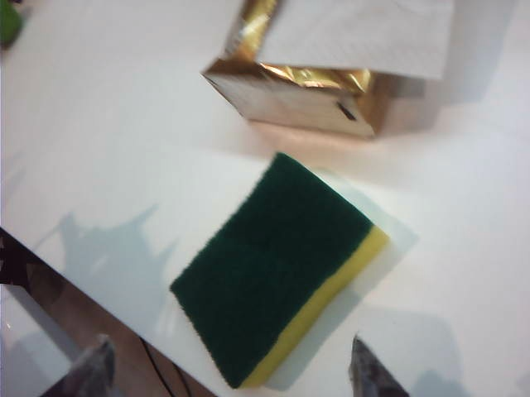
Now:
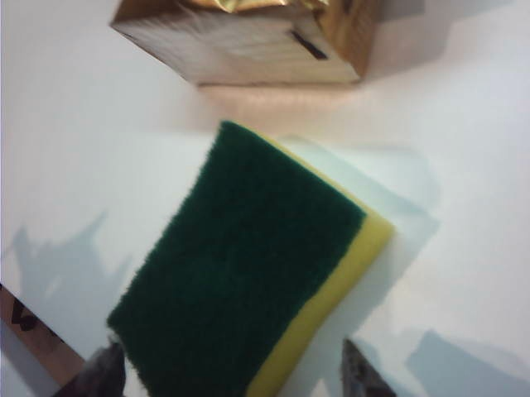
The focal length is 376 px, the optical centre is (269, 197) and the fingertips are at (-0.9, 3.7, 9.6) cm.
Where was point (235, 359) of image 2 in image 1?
[272, 315]
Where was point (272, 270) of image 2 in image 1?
[304, 256]
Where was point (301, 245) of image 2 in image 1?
[327, 241]
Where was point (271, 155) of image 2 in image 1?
[311, 180]
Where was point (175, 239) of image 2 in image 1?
[231, 231]
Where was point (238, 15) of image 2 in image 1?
[305, 87]
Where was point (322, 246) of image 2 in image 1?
[342, 242]
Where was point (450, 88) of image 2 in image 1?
[437, 151]
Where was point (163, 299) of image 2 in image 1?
[219, 272]
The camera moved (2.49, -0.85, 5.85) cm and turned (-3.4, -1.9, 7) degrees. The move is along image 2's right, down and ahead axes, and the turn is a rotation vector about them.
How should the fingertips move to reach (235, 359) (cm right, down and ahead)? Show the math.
Same point in image 1: (272, 315)
Lens distortion: small
Without the rotation = (272, 315) rotated by (3.4, 1.9, -7) degrees = (297, 289)
Disparity in y = 289 - 359 = -70 px
Pixels from centre = 289 - 197 = 92 px
Depth = (focal length * move down - pixels from centre * move ahead) / disparity = (376 * (-0.85) - 92 * 5.85) / (-70) = (-319.6 - 538.2) / (-70) = -857.8 / (-70) = 12.3 cm
Right of the camera = (x - centre x) * depth / focal length = (235 - 269) * 12.3 / 376 = -1.1 cm
Down from the camera = (y - centre y) * depth / focal length = (359 - 197) * 12.3 / 376 = 5.3 cm
From the fingertips = (right, down, depth) - fingertips = (-1.1, 5.3, 12.3) - (-0.9, 3.7, 9.6) = (-0.2, 1.6, 2.7) cm
Would closing now pinch that exact spot? no
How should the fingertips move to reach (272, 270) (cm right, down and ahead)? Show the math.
Same point in image 1: (304, 256)
Lens distortion: small
Without the rotation = (304, 256) rotated by (3.4, 1.9, -7) degrees = (322, 228)
Disparity in x = 322 - 272 = 50 px
Pixels from centre = 322 - 269 = 53 px
Depth = (focal length * move right - pixels from centre * move ahead) / disparity = (376 * 2.49 - 53 * 5.85) / 50 = (936.24 - 310.05) / 50 = 626.19 / 50 = 12.5 cm
Right of the camera = (x - centre x) * depth / focal length = (272 - 269) * 12.5 / 376 = 0.1 cm
Down from the camera = (y - centre y) * depth / focal length = (270 - 197) * 12.5 / 376 = 2.4 cm
From the fingertips = (right, down, depth) - fingertips = (0.1, 2.4, 12.5) - (-0.9, 3.7, 9.6) = (1.0, -1.3, 2.9) cm
Would closing now pinch that exact spot? no
